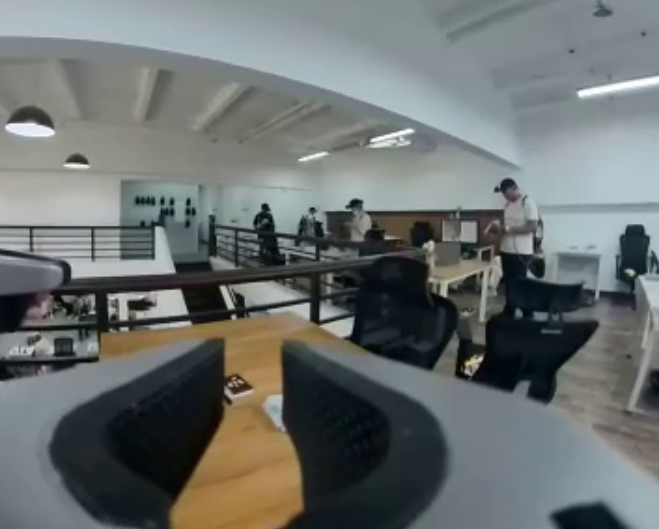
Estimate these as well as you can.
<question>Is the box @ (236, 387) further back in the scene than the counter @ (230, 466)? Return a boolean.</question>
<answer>True</answer>
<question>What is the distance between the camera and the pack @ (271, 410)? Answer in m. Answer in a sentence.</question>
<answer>From the lens, the pack @ (271, 410) is about 0.750 meters away.</answer>
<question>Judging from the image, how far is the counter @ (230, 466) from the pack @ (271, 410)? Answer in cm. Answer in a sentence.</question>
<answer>From the counter @ (230, 466) to the pack @ (271, 410) it is 20.0 centimeters.</answer>
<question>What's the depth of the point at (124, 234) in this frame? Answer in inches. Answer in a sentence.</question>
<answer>Seen from the camera, the point at (124, 234) lies at a depth of 212.4 inches.</answer>
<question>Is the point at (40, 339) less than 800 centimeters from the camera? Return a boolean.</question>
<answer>True</answer>
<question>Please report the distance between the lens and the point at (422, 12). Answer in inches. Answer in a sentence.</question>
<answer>The depth of the point at (422, 12) is 96.0 inches.</answer>
